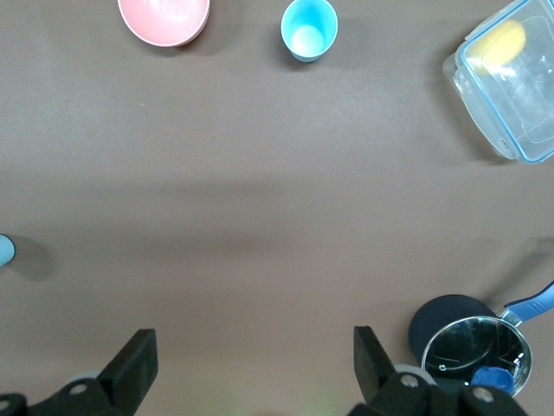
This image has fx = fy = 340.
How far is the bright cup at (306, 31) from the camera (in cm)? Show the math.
True size ~ 8.1 cm
Endpoints: (281, 31), (337, 31)
Apparent size = 337 - 281 = 56 px
Depth = focal length * true size / apparent size = 340 * 8.1 / 56 = 49.2 cm
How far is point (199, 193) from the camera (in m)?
0.587
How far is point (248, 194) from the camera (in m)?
0.582
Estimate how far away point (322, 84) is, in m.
0.537
